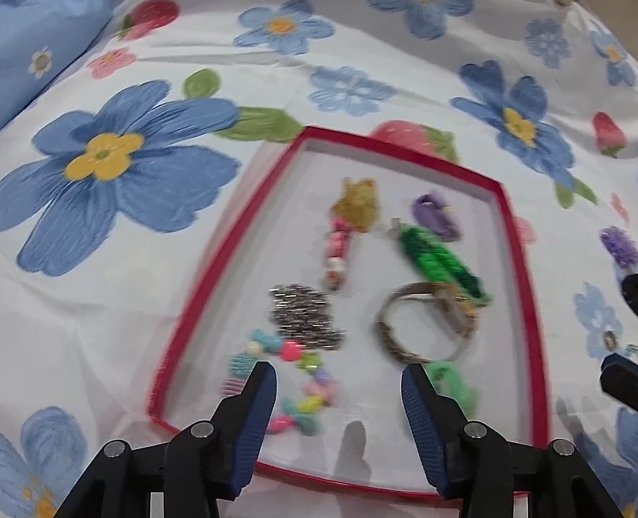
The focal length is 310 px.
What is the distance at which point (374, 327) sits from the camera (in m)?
0.189

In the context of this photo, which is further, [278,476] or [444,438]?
[278,476]

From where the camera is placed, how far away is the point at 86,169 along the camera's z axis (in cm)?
22.8

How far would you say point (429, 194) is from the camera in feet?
0.860

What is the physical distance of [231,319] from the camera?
0.582 ft

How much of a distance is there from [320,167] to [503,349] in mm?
221

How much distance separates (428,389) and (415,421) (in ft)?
0.040

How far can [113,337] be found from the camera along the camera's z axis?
15.1 cm

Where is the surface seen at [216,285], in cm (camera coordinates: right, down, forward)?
(-6.1, 1.5, 18.1)

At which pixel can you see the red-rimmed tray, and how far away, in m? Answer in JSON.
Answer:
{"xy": [515, 241], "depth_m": 0.231}

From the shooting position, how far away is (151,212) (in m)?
0.212

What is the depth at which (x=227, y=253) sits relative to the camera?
0.190 metres

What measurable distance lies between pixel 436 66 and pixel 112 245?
0.519 metres

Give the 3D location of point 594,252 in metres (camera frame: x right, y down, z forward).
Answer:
(0.367, -0.021, 0.300)

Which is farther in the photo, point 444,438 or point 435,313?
point 435,313

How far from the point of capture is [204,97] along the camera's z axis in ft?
1.034

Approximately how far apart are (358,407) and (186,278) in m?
0.130

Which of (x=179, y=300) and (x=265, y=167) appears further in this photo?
(x=265, y=167)
